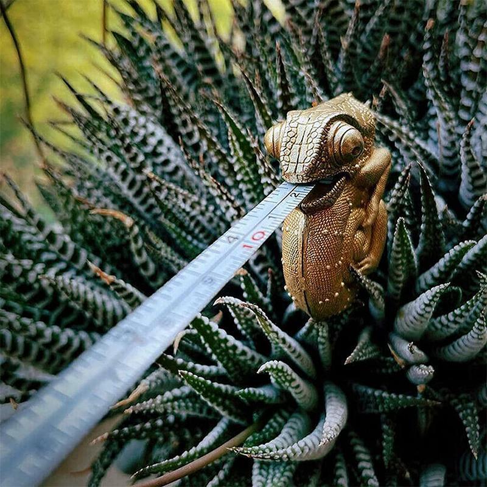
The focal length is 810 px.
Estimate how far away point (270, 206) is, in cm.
22.4
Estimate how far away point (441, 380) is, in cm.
28.7
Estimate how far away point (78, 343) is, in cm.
30.0
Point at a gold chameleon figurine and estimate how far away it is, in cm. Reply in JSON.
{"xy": [332, 201], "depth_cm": 24.1}
